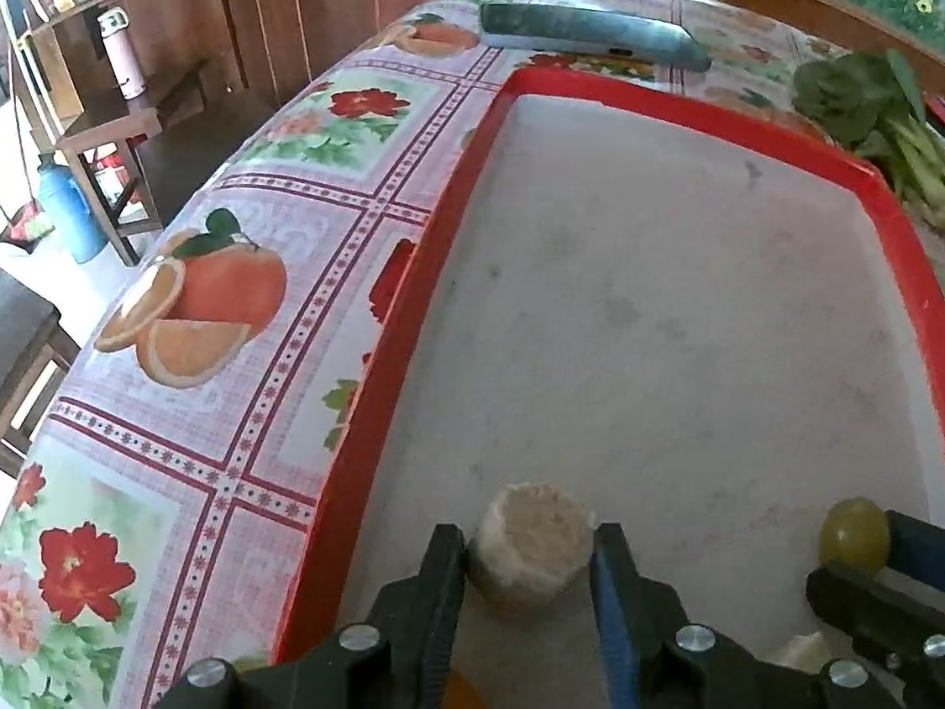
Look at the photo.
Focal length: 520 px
<question>What's the length of the vector from the pale round fruit chunk at (534, 538) to the red-rimmed white tray at (660, 307)? Answer in mm. A rough figure will do.</question>
<answer>106 millimeters.</answer>
<question>Which of the pale round fruit chunk at (534, 538) and the red-rimmed white tray is at the front, depth-wise?</question>
<answer>The pale round fruit chunk.</answer>
<question>Planning a pinch grasp on the pale round fruit chunk at (534, 538): how wide is it? Answer in mm. A rough figure will do.</question>
<answer>23 millimeters.</answer>
